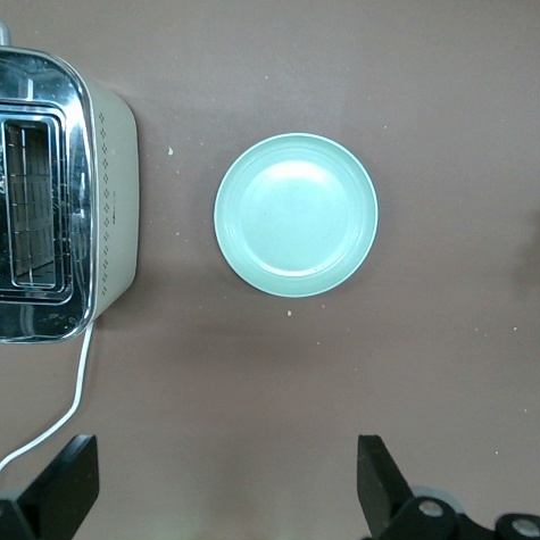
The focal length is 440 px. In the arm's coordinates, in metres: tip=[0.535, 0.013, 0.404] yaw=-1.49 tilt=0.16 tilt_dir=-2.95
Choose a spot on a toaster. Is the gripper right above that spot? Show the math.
Toaster: pixel (111, 206)
Where the gripper would land: (243, 249)
Gap right in the picture ~ -0.122 m
Gap up in the picture ~ 0.067 m
Picture right, in the arm's axes = (cos(yaw), sin(yaw)) = (cos(-1.49), sin(-1.49)) = (0.081, -0.997)
Picture up, in the arm's axes = (-sin(yaw), cos(yaw)) = (0.997, 0.081)
Move = gap right * picture right + gap up * picture up = -0.122 * (0.081, -0.997) + 0.067 * (0.997, 0.081) = (0.057, 0.127) m
Target = tip + move = (0.535, 0.013) + (0.057, 0.127) = (0.592, 0.140) m
Length of the move = sqrt(0.057**2 + 0.127**2) = 0.139 m
Lined up (within 0.02 m)? 0.139 >= 0.02, so no
